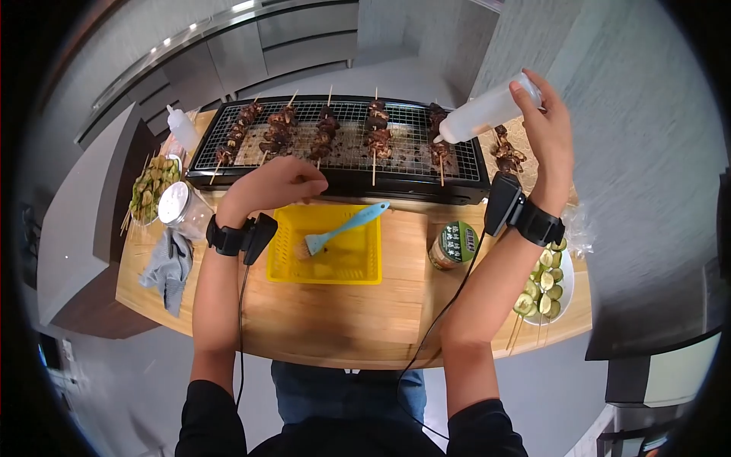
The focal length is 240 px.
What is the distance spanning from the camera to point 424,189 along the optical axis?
1.405 ft

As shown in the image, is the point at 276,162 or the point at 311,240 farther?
the point at 311,240

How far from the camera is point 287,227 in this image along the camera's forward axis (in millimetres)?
365

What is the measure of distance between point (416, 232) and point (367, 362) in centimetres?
22.7

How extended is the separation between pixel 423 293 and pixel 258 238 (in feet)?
0.847

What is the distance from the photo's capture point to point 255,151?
0.447 metres

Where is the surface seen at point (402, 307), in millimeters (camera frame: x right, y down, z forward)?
(39, 125, 342)

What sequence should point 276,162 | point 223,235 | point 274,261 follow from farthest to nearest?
point 274,261
point 276,162
point 223,235

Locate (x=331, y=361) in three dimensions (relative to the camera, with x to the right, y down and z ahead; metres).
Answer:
(-0.072, 0.214, 0.319)

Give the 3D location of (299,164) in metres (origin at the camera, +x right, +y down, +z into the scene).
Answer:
(-0.097, -0.076, 0.275)

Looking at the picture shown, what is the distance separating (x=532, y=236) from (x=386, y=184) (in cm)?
28.6

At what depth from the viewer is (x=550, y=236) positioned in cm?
19.0

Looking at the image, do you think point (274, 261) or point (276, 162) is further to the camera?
point (274, 261)

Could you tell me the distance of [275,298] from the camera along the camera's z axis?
326 mm

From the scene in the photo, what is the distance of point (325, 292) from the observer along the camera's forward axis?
13.37 inches

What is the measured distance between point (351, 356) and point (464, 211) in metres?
0.331

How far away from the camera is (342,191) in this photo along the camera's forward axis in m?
0.426

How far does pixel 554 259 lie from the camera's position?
36.4 cm

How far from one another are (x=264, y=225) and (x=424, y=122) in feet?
1.166

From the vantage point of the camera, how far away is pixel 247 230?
0.853ft

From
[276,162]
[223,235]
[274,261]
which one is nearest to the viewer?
[223,235]

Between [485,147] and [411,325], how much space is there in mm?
401
